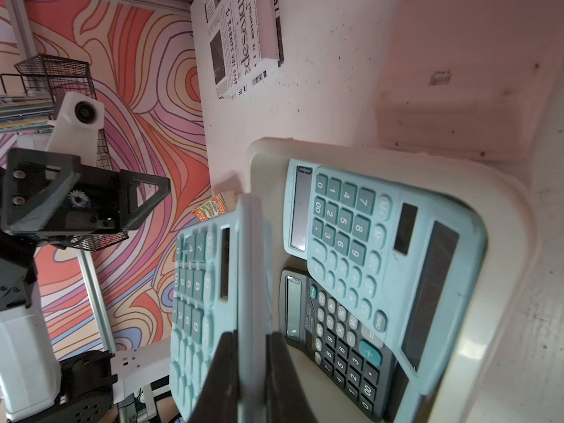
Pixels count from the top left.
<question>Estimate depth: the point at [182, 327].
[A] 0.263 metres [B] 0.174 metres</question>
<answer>B</answer>
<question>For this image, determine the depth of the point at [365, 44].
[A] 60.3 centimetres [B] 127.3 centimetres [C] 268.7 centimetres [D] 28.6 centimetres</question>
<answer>D</answer>
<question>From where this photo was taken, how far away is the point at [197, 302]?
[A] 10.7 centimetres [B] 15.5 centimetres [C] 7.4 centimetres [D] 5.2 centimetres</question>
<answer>B</answer>
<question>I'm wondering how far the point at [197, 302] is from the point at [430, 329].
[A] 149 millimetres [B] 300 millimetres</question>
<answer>A</answer>
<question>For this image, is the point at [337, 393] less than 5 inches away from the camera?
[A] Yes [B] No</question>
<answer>B</answer>
